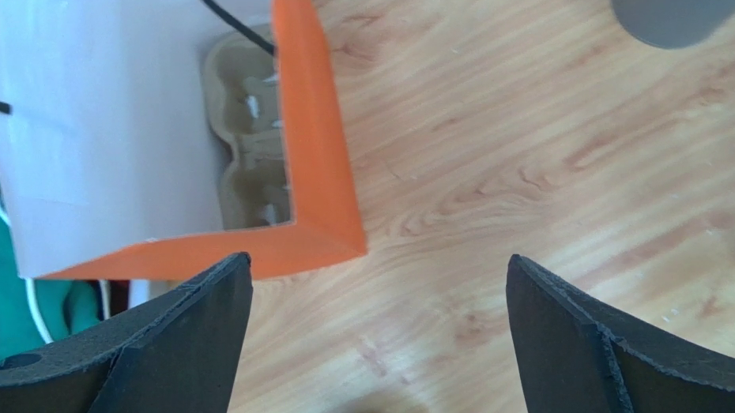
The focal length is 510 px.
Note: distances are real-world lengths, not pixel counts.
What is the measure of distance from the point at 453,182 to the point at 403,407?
198 millimetres

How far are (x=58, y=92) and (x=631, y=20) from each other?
0.44 meters

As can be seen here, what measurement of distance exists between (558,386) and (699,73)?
450 mm

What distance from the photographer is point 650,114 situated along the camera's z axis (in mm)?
441

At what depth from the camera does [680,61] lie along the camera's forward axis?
1.457 ft

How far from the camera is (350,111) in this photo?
1.551 feet

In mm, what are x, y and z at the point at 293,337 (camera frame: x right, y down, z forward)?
(-65, 115, 452)

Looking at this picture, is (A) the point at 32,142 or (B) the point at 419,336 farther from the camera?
(B) the point at 419,336

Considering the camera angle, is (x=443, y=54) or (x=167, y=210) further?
(x=443, y=54)

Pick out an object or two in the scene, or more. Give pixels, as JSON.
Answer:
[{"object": "bag", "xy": [310, 115]}]

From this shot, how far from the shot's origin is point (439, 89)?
1.529 ft

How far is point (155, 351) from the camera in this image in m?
0.09

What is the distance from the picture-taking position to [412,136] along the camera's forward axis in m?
0.46

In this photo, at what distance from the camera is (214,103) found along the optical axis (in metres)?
0.45

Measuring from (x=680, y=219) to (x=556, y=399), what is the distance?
1.301 ft

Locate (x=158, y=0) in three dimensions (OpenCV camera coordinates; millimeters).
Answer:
(-153, -151, 375)

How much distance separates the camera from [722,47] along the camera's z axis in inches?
17.38

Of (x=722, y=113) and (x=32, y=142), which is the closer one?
(x=32, y=142)
